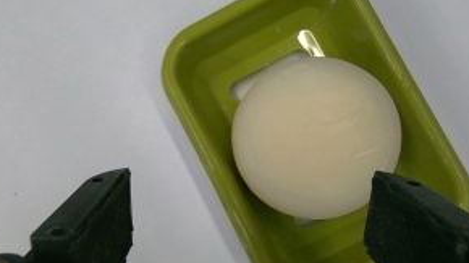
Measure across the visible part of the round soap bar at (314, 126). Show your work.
Physical span ≈ 6.4 cm
Edges: (257, 197), (361, 69)
Apparent span = sqrt((361 - 257)^2 + (197 - 69)^2) = 165 px
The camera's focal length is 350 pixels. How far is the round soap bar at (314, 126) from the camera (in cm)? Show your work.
Distance from the camera = focal length * physical span / apparent span = 350 * 6.4 / 165 = 13.6 cm
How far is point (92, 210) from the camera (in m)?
0.073
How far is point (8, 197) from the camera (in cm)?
19.5
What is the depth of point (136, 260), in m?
0.186
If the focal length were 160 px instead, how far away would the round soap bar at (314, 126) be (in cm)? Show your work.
Distance from the camera = focal length * physical span / apparent span = 160 * 6.4 / 165 = 6.2 cm
